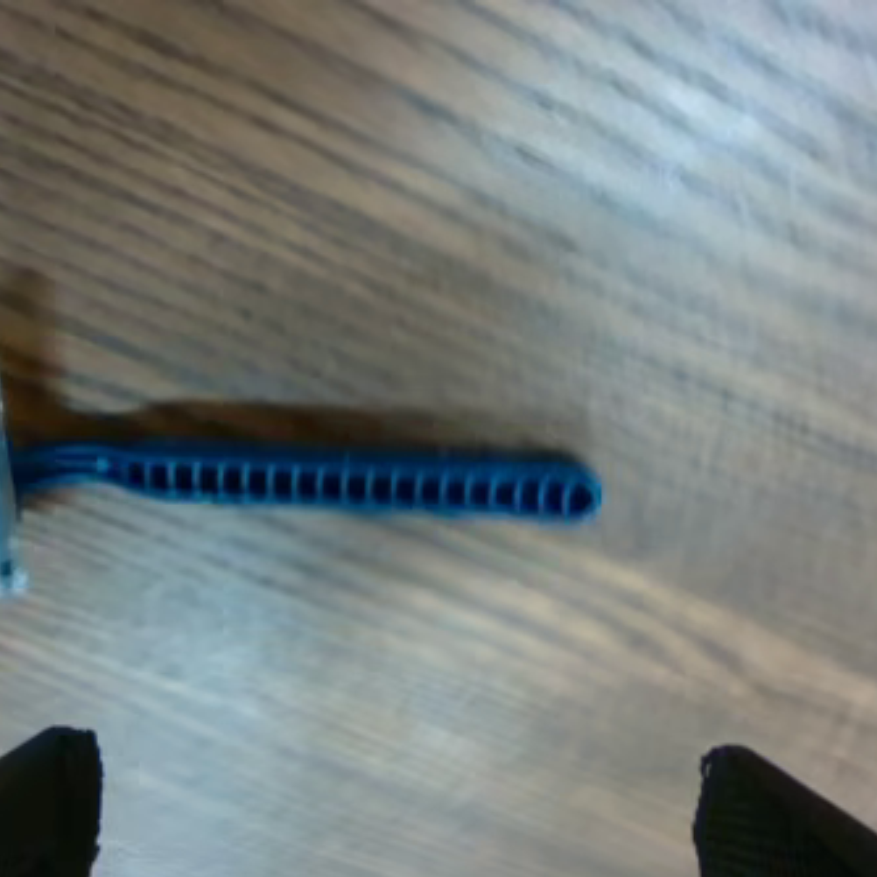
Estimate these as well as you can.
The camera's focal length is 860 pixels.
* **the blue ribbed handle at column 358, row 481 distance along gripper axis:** 2.8 in
